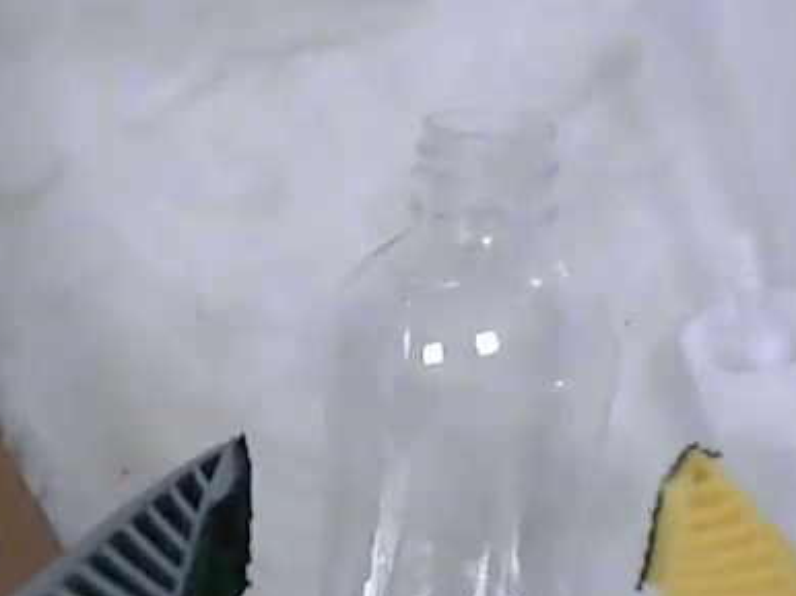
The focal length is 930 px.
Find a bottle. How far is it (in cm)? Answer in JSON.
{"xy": [473, 372], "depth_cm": 16.5}
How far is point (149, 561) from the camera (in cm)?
10.5
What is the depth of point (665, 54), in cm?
14.0
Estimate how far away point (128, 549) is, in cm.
10.7
